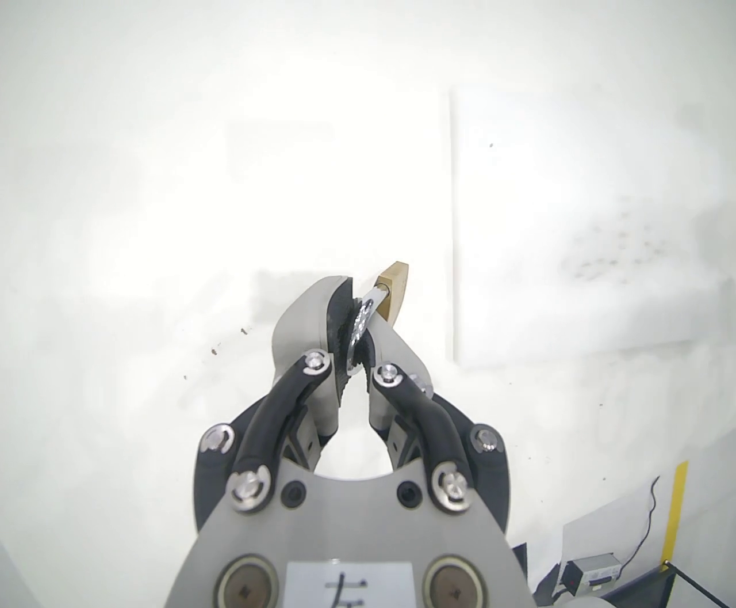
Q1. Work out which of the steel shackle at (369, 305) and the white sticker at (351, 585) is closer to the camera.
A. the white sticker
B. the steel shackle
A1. A. the white sticker

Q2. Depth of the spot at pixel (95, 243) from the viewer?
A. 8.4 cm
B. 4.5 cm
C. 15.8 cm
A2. C. 15.8 cm

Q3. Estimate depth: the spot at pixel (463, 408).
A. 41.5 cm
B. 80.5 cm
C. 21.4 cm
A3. C. 21.4 cm

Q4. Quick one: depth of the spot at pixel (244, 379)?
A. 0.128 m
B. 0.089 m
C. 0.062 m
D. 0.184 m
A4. D. 0.184 m

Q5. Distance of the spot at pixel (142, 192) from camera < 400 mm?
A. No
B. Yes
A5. B. Yes

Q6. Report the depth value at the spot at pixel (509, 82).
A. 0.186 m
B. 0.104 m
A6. A. 0.186 m

